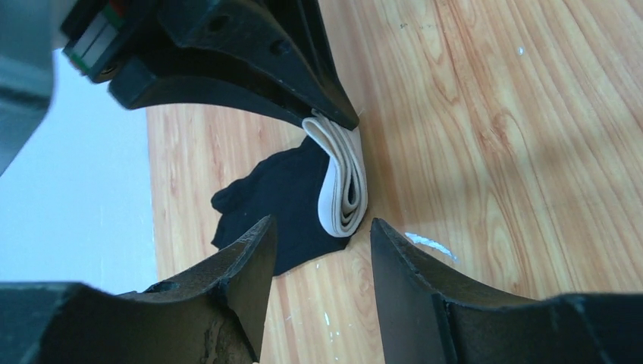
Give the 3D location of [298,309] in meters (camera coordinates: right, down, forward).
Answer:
(-0.024, 0.100, 0.265)

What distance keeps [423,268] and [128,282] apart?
64.4cm

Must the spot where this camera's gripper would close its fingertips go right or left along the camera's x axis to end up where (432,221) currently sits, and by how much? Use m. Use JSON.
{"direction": "right", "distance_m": 0.057}

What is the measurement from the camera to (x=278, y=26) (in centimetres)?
11.9

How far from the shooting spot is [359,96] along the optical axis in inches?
8.49

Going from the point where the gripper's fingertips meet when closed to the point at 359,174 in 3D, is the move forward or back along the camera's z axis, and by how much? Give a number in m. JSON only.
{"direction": "forward", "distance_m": 0.039}

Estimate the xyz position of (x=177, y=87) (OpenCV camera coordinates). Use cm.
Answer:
(-5.6, -3.7, 12.2)

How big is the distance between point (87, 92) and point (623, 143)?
794 millimetres

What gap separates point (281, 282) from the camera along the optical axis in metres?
0.284

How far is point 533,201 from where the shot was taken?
0.137 metres

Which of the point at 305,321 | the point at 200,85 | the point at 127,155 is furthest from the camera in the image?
the point at 127,155

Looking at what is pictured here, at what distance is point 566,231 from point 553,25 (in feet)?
0.274

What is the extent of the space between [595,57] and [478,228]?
0.082m

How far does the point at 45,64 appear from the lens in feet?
0.198

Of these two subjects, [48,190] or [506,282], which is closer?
[506,282]

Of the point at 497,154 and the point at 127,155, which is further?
the point at 127,155

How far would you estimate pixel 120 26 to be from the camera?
9.9 cm

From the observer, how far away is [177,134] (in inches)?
20.70

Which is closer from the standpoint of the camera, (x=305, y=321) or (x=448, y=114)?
(x=448, y=114)

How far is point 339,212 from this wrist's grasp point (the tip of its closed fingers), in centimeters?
2.5

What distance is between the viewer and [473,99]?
0.157 metres

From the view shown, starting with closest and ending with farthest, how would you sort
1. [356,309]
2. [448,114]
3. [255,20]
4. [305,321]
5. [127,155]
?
[255,20]
[448,114]
[356,309]
[305,321]
[127,155]

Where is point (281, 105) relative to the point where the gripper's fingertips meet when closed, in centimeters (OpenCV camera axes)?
(-2.1, -5.7, 1.4)

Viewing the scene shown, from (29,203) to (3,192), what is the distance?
3.5 cm

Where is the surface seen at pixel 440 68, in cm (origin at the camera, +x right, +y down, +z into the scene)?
(5.9, -6.1, 17.1)

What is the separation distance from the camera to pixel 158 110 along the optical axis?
620 millimetres

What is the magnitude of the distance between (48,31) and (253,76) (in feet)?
0.310
